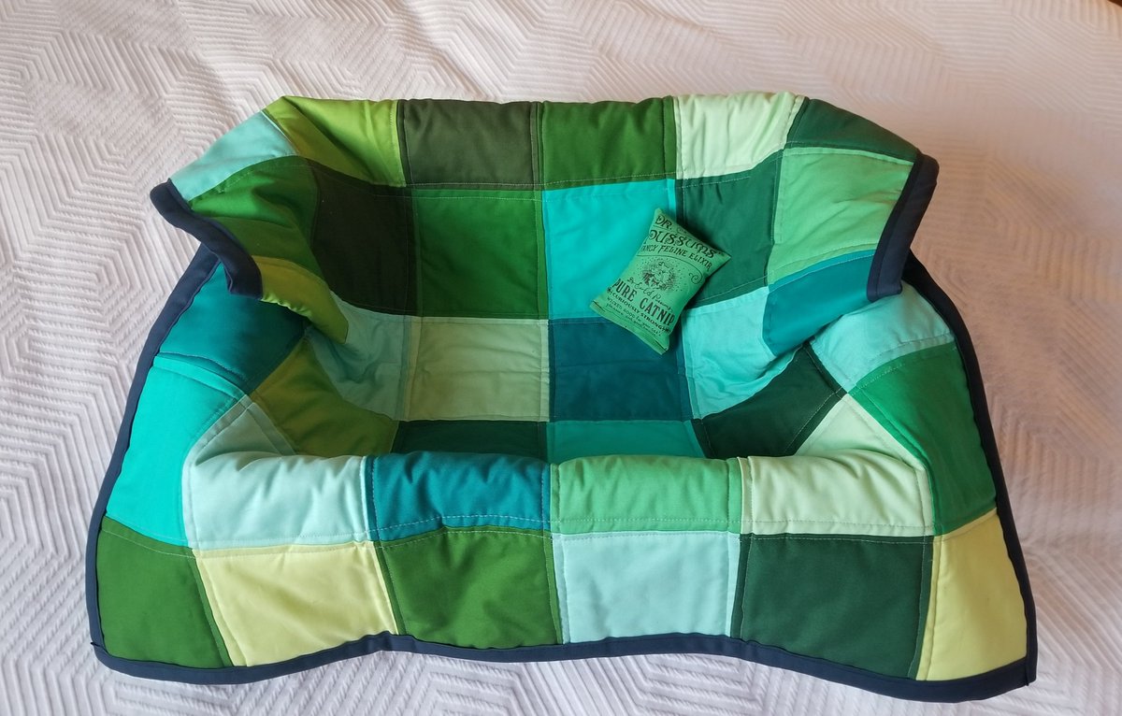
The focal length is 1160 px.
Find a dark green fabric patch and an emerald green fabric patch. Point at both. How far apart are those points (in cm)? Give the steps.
Dark green fabric patch: pixel (836, 597), depth ≈ 71.2 cm
Emerald green fabric patch: pixel (153, 602), depth ≈ 72.1 cm
Gap across the image ≈ 42.3 cm
Depth gap = 72.1 − 71.2 = 0.9 cm
Total distance = √(gap across the image² + depth gap²) = √(42.3² + 0.9²) = 42.3 cm
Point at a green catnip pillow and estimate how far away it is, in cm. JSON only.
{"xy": [658, 281], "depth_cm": 92.5}
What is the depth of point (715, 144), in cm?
92.5
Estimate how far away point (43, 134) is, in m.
1.089
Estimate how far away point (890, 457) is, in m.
0.725
